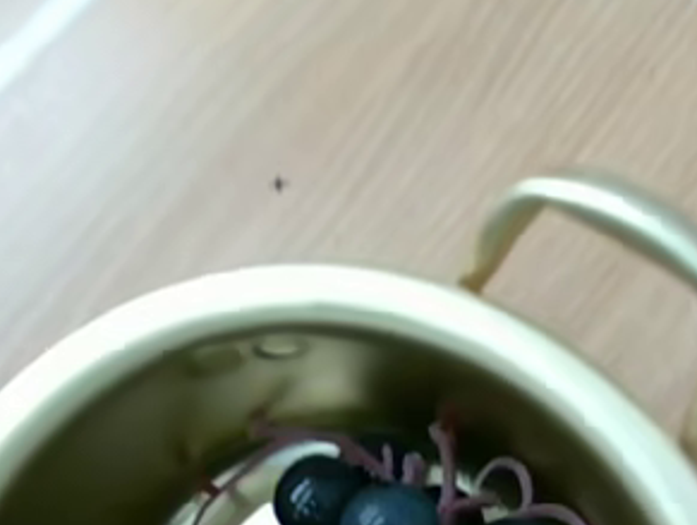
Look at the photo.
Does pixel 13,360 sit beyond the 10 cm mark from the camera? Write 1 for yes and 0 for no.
1
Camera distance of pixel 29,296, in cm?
~27.4 cm
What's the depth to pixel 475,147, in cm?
~26.5 cm
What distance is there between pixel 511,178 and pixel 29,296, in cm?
~14.4 cm
